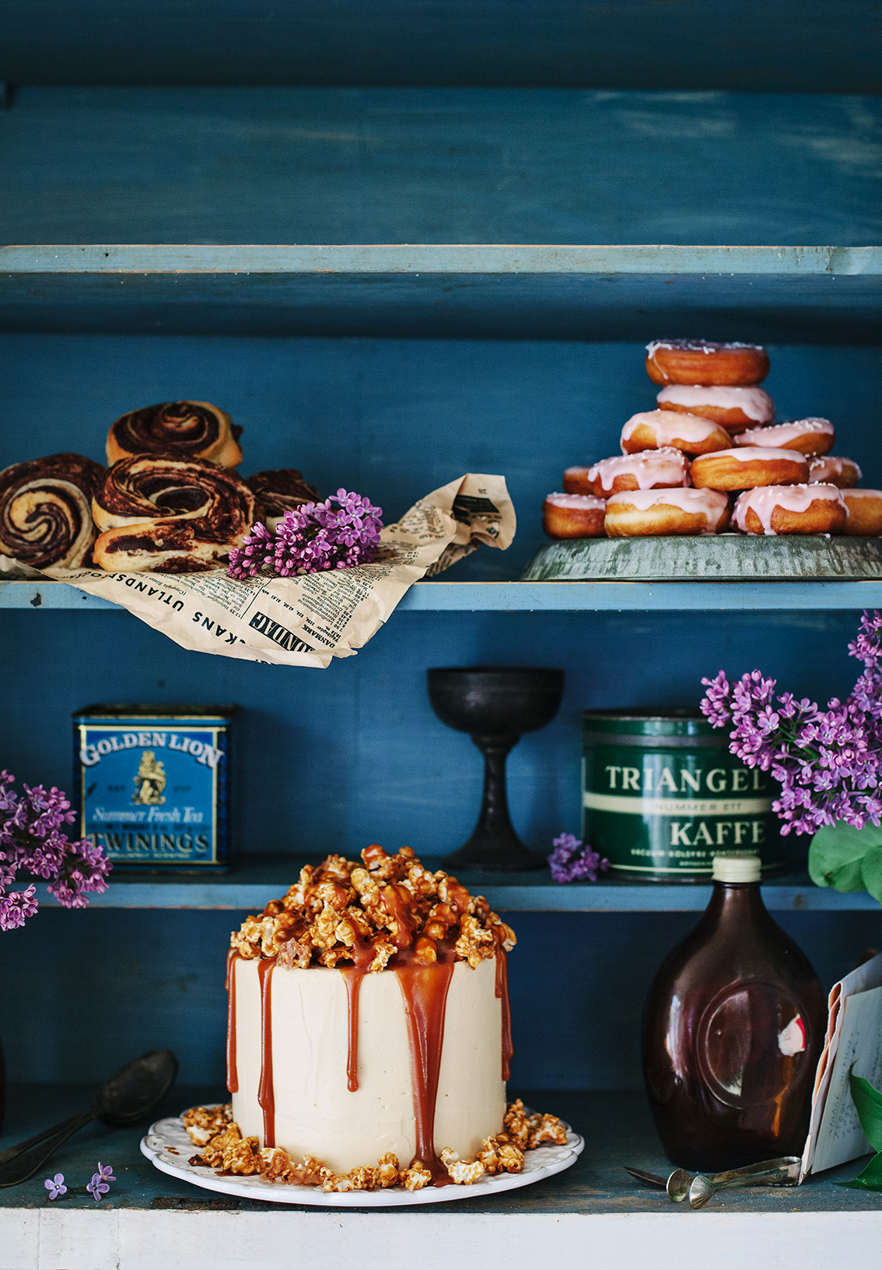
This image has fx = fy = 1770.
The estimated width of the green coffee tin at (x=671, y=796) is 143 millimetres.
